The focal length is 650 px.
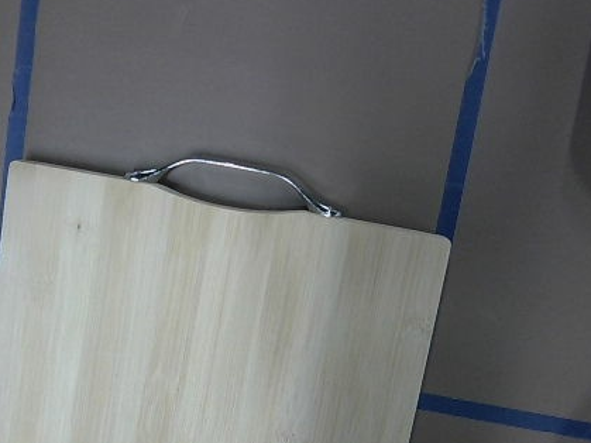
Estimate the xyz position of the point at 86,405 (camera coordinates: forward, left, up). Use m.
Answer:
(0.363, 0.119, -0.105)

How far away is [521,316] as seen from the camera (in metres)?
0.357

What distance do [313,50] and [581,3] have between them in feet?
0.450

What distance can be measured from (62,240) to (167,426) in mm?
120

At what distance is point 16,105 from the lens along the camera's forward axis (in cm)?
36.1

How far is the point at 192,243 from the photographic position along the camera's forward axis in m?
0.355

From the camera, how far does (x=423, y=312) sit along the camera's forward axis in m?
0.352

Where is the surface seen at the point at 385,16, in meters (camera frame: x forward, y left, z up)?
(0.349, -0.047, 0.106)

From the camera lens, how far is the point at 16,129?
362 mm

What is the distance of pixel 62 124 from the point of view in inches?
14.20

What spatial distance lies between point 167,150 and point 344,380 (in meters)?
0.160

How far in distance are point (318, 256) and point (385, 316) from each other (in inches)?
1.94

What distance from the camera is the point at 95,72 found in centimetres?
35.8

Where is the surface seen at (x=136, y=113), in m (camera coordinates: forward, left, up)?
(0.358, 0.087, 0.059)

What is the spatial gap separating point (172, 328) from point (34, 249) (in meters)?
0.088

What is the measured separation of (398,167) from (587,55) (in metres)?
0.110

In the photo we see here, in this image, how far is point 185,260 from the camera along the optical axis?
0.355m

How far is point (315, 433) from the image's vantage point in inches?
14.14
